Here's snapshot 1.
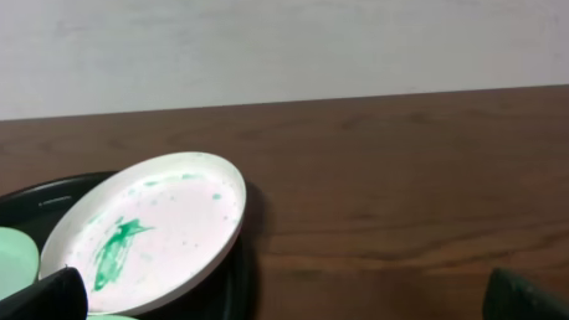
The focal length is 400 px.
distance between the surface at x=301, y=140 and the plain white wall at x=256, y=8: 193 millimeters.
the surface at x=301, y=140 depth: 513 millimeters.
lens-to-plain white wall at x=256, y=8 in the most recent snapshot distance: 545 millimeters.
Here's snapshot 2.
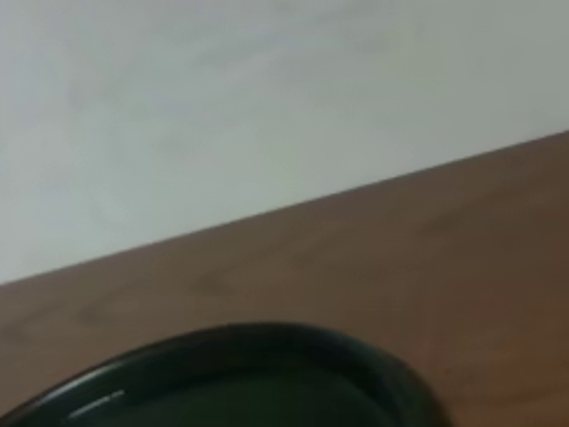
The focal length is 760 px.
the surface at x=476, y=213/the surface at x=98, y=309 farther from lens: The surface at x=98, y=309.
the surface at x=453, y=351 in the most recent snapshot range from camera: 399 millimeters.
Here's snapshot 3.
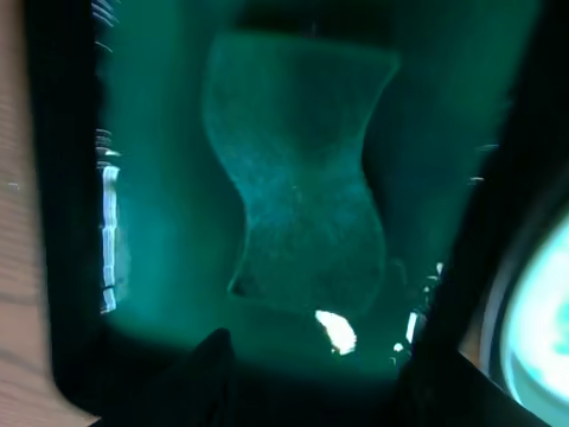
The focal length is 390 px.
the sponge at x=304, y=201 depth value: 151 millimeters.
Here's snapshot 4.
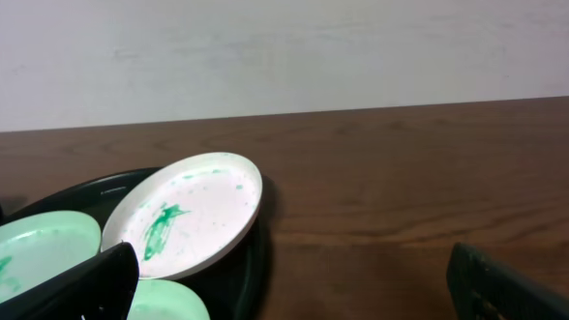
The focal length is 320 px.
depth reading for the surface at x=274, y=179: 433 millimeters.
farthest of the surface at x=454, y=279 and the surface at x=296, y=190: The surface at x=296, y=190.
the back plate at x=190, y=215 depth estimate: 357 millimeters.
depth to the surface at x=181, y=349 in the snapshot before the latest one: 233 millimeters.
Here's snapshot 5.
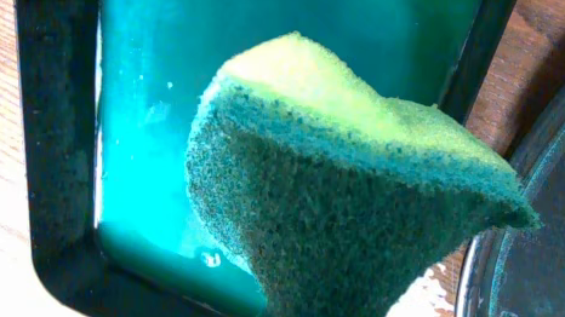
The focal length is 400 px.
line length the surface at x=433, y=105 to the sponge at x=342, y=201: 116 millimeters.
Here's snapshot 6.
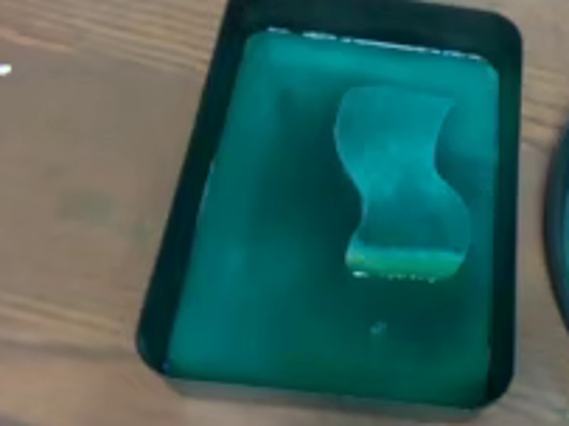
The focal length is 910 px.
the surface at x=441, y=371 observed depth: 488 millimeters.
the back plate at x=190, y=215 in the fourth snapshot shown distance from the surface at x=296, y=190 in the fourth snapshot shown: 134 millimeters.
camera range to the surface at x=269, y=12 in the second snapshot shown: 587 millimeters.
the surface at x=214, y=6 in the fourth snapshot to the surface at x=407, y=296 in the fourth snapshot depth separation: 260 millimeters.
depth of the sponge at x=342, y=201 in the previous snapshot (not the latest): 60 millimeters.
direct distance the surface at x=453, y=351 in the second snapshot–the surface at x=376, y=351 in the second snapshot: 43 millimeters.
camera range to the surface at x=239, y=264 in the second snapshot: 620 millimeters.
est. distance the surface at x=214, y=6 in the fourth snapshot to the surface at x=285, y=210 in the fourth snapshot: 368 millimeters.
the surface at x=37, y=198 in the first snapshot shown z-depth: 427 millimeters.
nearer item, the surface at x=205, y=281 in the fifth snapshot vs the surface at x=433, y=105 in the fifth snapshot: The surface at x=433, y=105 in the fifth snapshot.
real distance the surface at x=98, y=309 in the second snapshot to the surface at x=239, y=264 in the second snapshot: 125 millimeters.
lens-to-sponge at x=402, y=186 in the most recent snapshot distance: 520 millimeters.
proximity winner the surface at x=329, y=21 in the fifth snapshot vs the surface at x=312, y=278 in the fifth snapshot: The surface at x=312, y=278 in the fifth snapshot.
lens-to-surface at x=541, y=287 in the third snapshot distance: 180 millimeters.
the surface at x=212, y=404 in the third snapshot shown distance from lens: 83 millimeters.
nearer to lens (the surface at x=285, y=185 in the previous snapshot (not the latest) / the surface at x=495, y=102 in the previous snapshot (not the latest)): The surface at x=285, y=185 in the previous snapshot (not the latest).
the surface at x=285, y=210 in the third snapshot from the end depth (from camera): 377 millimeters.
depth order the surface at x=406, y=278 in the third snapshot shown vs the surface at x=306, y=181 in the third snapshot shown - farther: The surface at x=406, y=278 in the third snapshot shown.
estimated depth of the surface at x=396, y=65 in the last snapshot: 596 millimeters.
